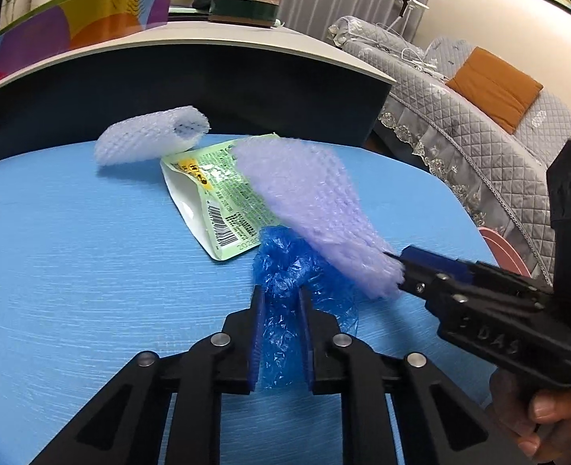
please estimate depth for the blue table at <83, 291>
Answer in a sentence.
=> Its depth is about 104 mm.
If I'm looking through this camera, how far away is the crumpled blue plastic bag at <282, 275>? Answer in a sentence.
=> I'd estimate 118 mm.
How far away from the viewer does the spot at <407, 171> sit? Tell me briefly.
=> Roughly 280 mm.
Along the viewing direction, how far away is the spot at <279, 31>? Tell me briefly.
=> 341 mm.
